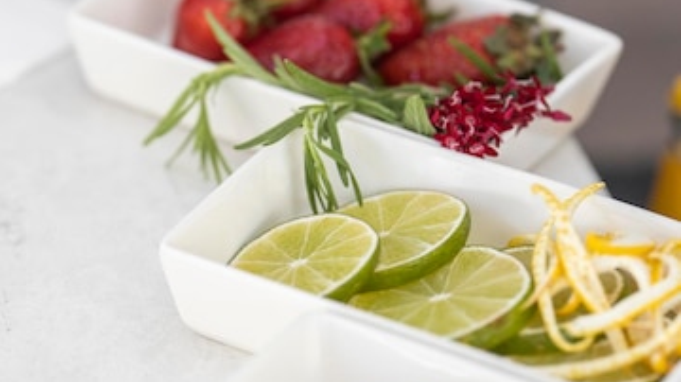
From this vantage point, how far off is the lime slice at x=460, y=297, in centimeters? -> Close to 62.5 cm.
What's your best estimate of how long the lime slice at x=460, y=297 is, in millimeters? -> Somewhere around 46 mm.
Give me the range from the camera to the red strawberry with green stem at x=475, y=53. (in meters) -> Around 0.698 m.
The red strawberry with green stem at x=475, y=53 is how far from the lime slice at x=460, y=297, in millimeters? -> Best guess: 102 mm.
